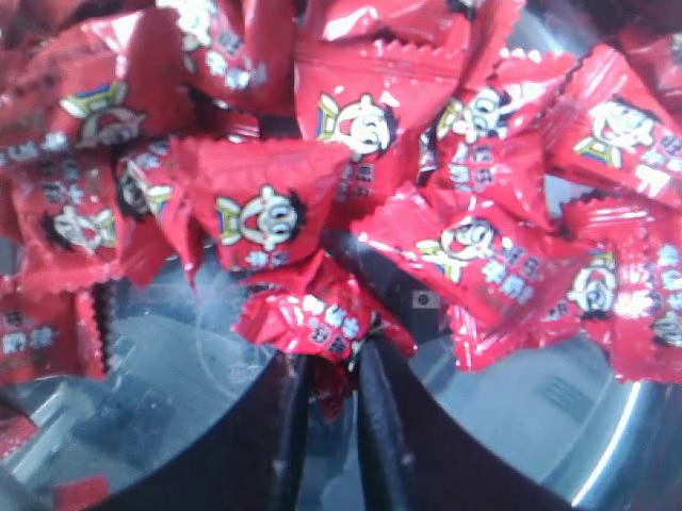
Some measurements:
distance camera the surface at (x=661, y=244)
0.107 meters
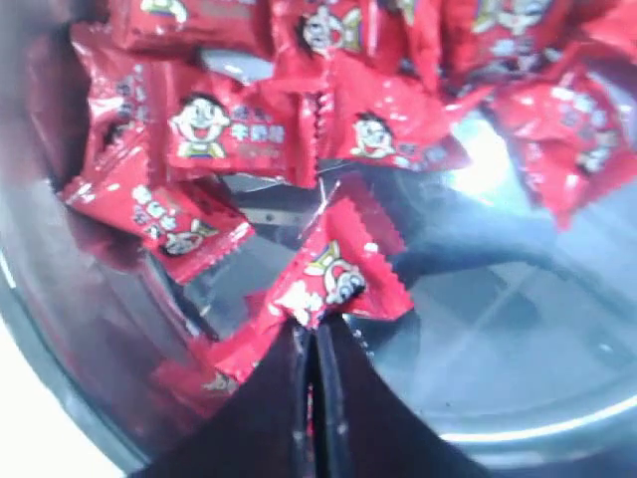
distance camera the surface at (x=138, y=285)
0.145 meters
